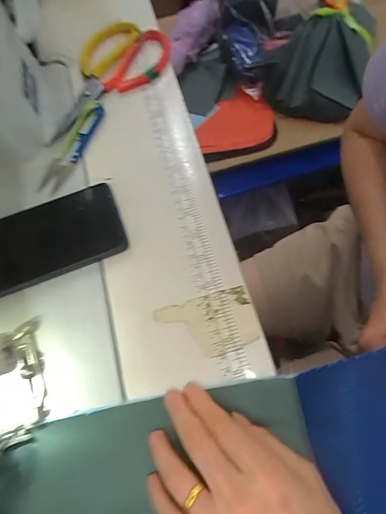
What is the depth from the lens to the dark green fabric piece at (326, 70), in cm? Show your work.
Edge pixels: (318, 15), (318, 122)
True size across the view ≈ 21.4 cm
Size in pixels = 122 - 15 = 107 px
Focal length ≈ 320 px
Distance = focal length * true size / size in pixels = 320 * 21.4 / 107 = 64.0 cm
